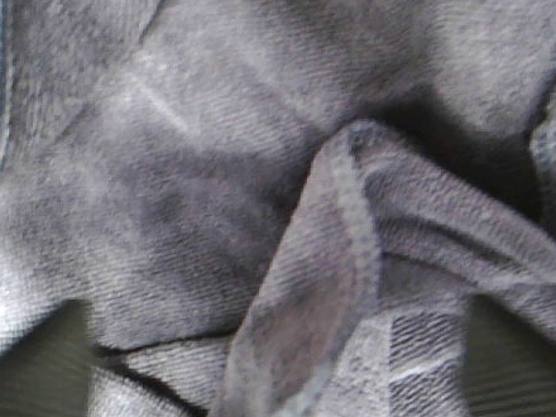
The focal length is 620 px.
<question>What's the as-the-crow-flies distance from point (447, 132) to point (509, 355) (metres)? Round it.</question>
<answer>0.06 metres</answer>
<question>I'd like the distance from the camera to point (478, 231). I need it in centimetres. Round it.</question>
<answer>14 centimetres</answer>
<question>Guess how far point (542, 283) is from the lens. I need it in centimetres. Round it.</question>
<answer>15 centimetres</answer>
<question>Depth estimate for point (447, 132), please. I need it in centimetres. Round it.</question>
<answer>14 centimetres</answer>
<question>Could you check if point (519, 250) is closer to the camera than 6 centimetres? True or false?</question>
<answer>false</answer>
